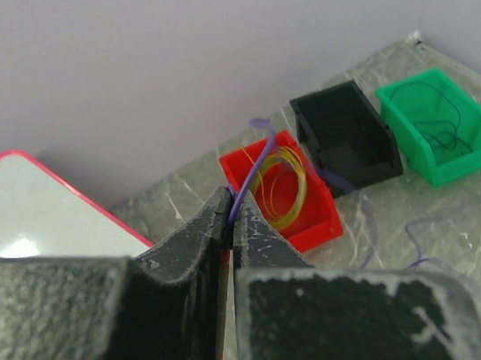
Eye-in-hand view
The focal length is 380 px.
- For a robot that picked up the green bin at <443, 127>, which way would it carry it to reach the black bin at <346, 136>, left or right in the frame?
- Left.
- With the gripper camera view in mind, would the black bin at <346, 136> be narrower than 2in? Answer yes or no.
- No.
